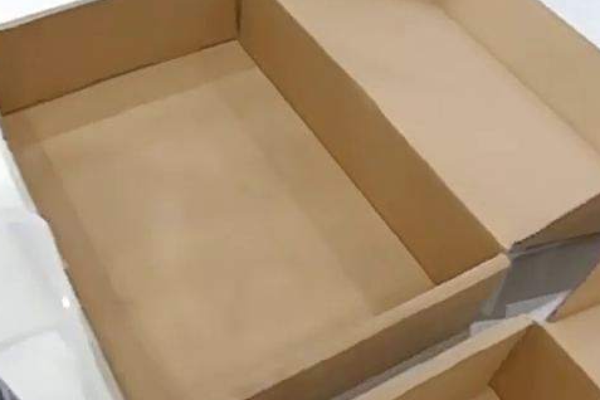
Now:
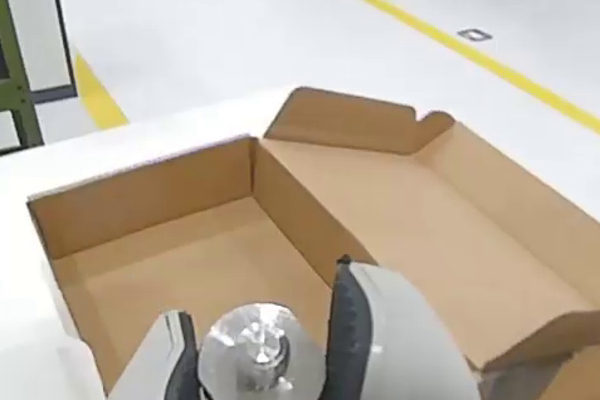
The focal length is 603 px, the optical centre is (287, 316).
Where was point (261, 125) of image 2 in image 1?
out of view
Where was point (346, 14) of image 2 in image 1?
out of view
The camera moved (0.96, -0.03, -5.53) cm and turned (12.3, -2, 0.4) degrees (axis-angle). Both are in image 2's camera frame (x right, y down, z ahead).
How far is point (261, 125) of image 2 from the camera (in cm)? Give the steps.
Same point in image 1: out of view, so can't triangulate
Depth by eye ~ 68.0 cm
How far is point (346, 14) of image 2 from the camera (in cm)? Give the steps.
Same point in image 1: out of view, so can't triangulate
Depth by eye ~ 228.5 cm
